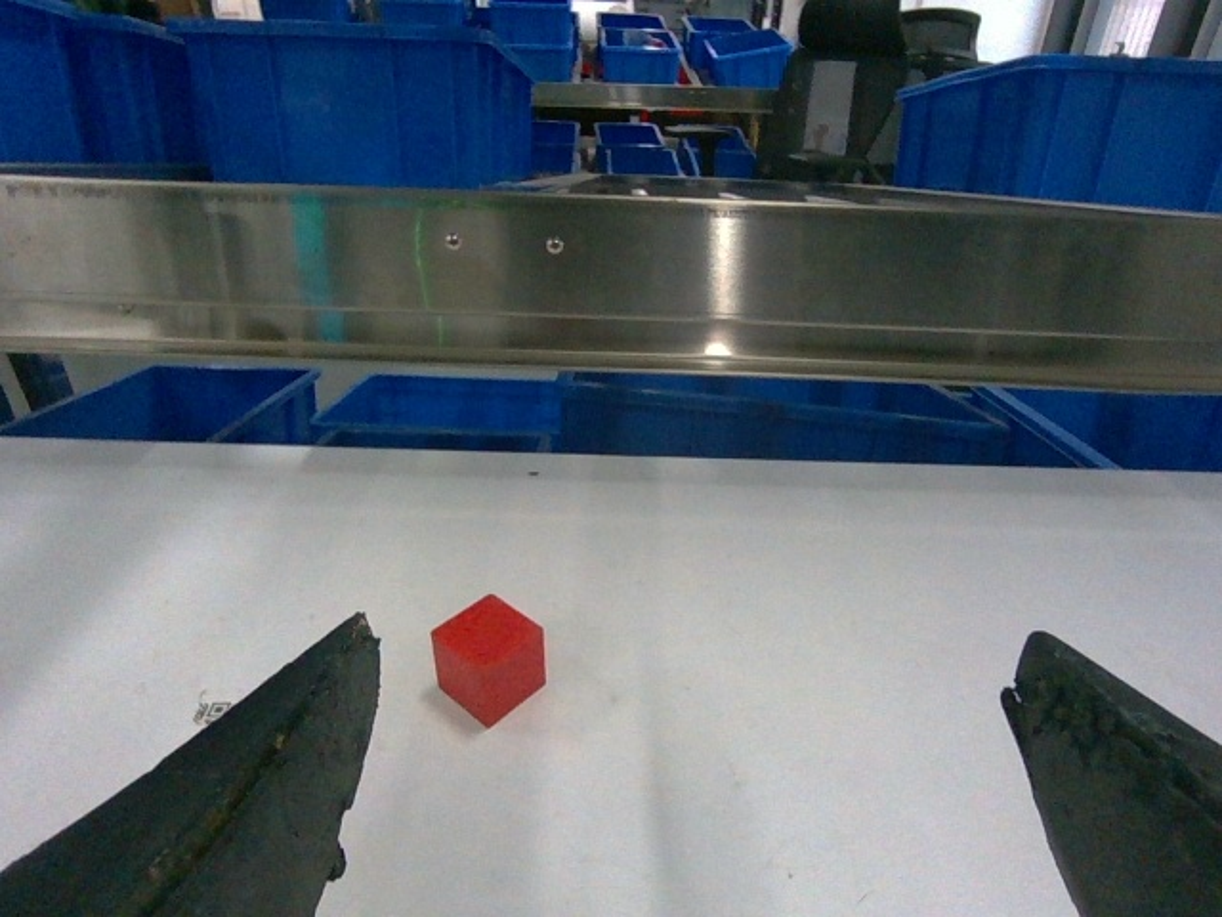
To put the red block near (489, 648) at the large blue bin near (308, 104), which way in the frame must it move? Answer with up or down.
up
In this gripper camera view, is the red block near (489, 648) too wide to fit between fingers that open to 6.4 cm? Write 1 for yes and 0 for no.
0
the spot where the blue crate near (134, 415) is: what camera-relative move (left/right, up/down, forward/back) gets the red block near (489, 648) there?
83.0 cm left; 17.9 cm up; 104.4 cm forward
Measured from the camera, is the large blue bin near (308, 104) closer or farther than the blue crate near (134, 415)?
closer
